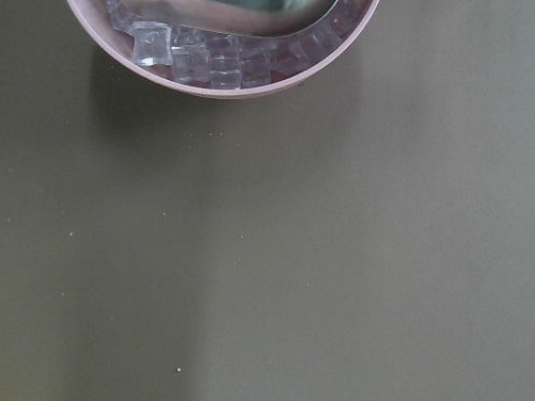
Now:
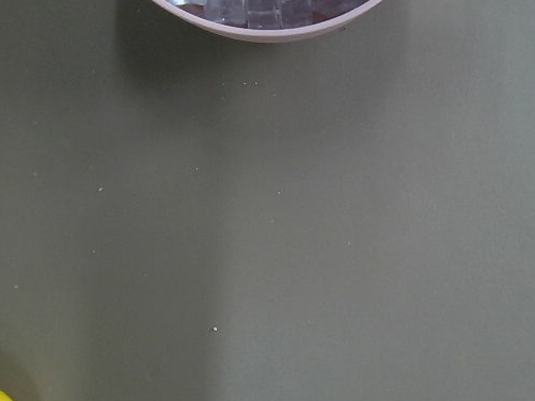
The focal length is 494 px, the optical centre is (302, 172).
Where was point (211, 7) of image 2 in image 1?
[178, 67]
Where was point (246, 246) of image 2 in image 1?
[210, 288]
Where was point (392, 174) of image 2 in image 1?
[348, 218]
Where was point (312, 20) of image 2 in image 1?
[270, 79]
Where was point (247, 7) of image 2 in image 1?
[210, 67]
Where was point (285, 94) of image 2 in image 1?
[248, 144]
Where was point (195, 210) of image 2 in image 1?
[162, 254]
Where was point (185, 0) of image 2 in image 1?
[153, 61]
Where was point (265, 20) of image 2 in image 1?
[227, 79]
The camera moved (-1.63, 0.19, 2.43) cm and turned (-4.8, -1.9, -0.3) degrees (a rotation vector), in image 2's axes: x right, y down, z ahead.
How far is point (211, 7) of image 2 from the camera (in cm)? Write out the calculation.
Same point in image 1: (178, 67)
Lens distortion: small
With the camera's turn undone = (178, 67) rotated by (4.8, 1.9, 0.3) degrees = (193, 23)
Parallax in x = 193 - 211 = -18 px
Pixels from centre = 193 - 302 = -109 px
Depth = (focal length * move right - pixels from centre * move ahead) / parallax = (494 * (-1.63) - (-109) * 2.43) / (-18) = (-805.22 - (-264.87)) / (-18) = -540.35 / (-18) = 30.0 cm
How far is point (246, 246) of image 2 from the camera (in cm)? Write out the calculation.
Same point in image 1: (210, 288)
Lens distortion: small
With the camera's turn undone = (210, 288) rotated by (4.8, 1.9, 0.3) degrees = (228, 244)
Parallax in x = 228 - 246 = -18 px
Pixels from centre = 228 - 302 = -74 px
Depth = (focal length * move right - pixels from centre * move ahead) / parallax = (494 * (-1.63) - (-74) * 2.43) / (-18) = (-805.22 - (-179.82)) / (-18) = -625.4 / (-18) = 34.7 cm
